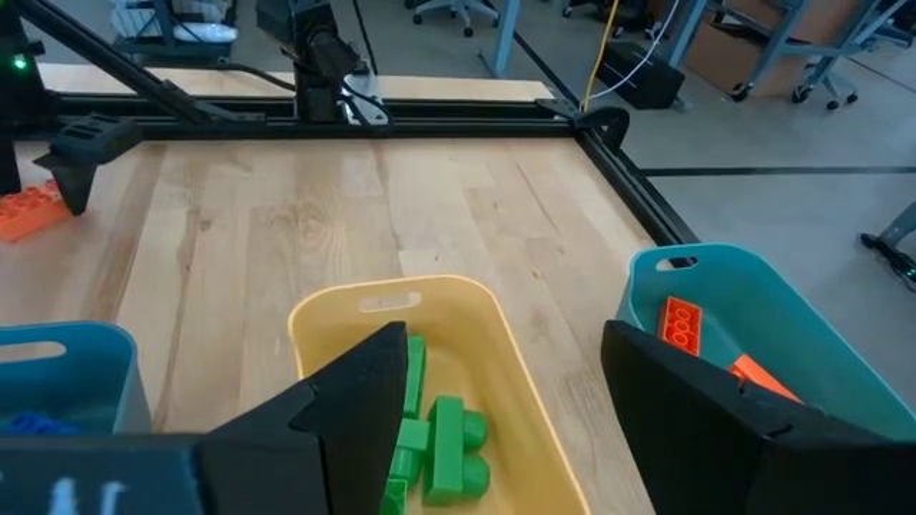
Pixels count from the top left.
Rebuilding this photo as paper cutout layers, should the orange block at pixel (681, 314) be placed behind the green block at pixel (398, 491)?
yes

Advising a photographer using on-camera flash on two matching objects: which risks being underexposed, the orange block at pixel (681, 314) or the green block at pixel (398, 491)?
the orange block

Would shoving the orange block at pixel (681, 314) leftward bring it closer to the middle of the picture?
yes

